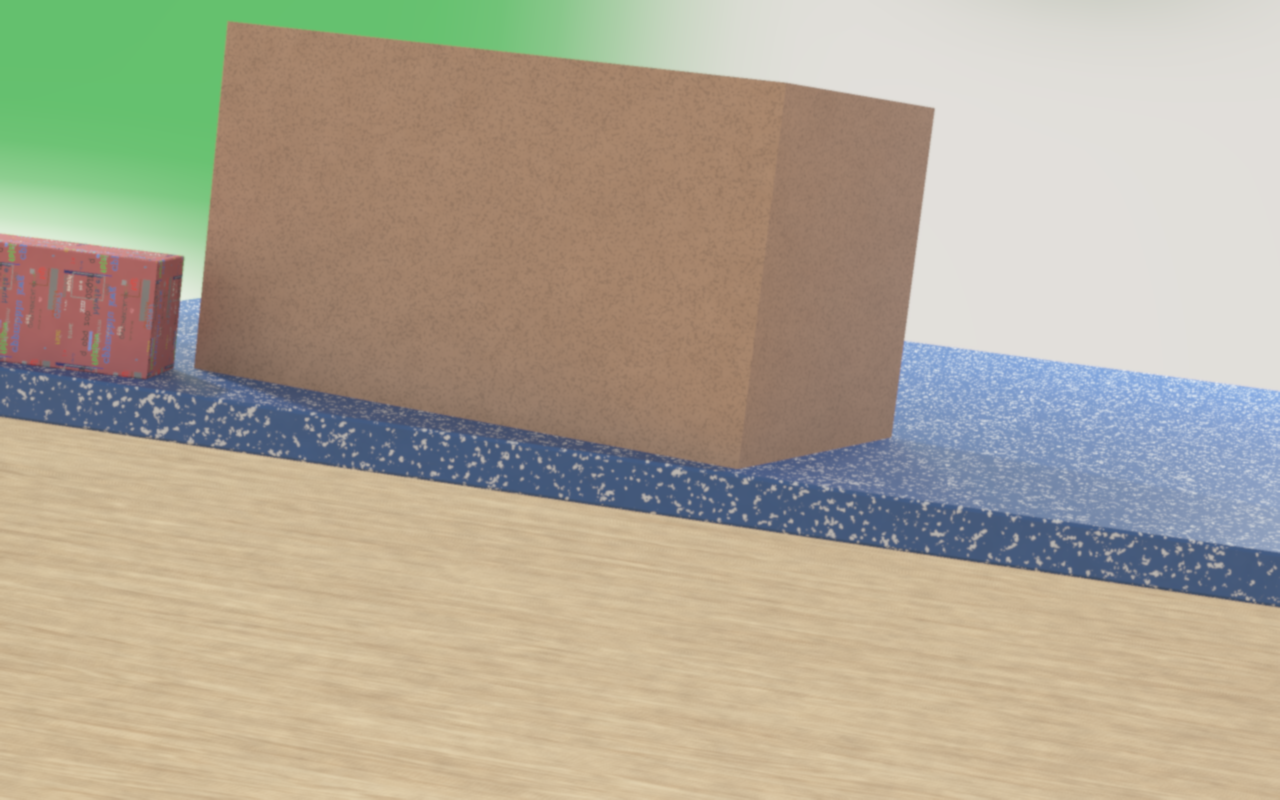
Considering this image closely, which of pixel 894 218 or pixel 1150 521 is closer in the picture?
pixel 1150 521

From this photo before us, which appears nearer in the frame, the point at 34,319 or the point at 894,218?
the point at 34,319

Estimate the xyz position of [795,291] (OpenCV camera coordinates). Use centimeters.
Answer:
(9.1, -6.3, 139.3)

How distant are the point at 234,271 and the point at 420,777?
2.089 meters

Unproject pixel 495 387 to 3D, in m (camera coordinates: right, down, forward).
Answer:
(-0.086, -0.007, 1.422)

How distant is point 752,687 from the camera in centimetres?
430.0

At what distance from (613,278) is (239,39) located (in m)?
0.299

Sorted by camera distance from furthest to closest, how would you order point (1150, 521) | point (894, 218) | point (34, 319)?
point (894, 218) → point (34, 319) → point (1150, 521)

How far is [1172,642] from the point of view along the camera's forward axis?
5.185 meters

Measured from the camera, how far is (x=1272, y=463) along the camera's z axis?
1.705 meters

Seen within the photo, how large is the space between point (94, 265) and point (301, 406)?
15.6 cm

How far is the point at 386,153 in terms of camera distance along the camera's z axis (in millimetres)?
1446

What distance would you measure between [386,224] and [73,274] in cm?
18.9

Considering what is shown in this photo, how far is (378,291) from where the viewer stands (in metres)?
1.454

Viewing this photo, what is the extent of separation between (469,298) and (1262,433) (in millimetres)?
775

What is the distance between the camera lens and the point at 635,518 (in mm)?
5954

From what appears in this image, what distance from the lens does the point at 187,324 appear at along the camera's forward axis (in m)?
1.765

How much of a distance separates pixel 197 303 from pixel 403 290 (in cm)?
52.8

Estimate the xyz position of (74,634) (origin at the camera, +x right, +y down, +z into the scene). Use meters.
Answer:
(-0.972, 0.403, 4.093)

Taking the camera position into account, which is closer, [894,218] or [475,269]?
[475,269]

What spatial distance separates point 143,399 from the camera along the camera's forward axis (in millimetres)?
1399

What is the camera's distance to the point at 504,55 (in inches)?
55.39

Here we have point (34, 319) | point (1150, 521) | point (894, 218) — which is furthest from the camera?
point (894, 218)
